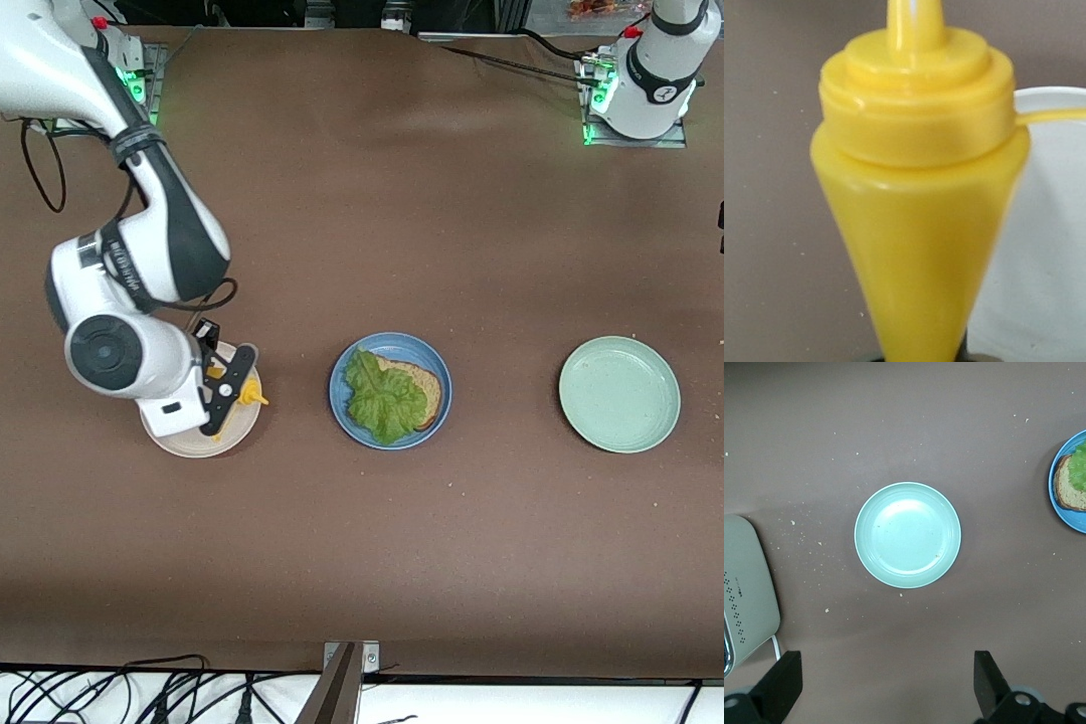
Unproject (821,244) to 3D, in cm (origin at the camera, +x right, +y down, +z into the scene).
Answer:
(-5.8, 4.5, 33.0)

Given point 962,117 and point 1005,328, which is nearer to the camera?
point 962,117

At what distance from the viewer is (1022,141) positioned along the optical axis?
119 mm

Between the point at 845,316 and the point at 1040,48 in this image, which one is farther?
the point at 845,316

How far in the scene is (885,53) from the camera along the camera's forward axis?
0.084 meters

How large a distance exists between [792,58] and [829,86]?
9.15 inches

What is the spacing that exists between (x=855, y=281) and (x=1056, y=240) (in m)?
0.145

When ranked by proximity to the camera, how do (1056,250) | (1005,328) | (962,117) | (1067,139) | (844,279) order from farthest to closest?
(844,279) > (1005,328) > (1056,250) > (1067,139) > (962,117)

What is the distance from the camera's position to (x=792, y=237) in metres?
0.337

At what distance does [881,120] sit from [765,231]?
0.287m

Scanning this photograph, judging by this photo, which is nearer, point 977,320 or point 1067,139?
point 1067,139

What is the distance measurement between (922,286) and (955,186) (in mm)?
23

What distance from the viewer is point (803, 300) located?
13.76 inches

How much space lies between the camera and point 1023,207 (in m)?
0.262

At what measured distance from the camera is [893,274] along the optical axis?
89 millimetres

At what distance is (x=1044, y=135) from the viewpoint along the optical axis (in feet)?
0.795

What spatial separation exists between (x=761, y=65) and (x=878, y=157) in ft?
0.835

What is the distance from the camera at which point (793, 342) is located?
36.4 centimetres

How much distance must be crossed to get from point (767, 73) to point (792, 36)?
0.031m

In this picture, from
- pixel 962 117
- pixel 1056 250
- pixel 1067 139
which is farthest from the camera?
pixel 1056 250

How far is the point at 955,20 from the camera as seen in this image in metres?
0.254

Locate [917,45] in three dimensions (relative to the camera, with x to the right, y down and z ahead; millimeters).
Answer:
(2, -25, 85)

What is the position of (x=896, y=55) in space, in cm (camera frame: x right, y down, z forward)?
(-0.1, -2.3, 8.3)
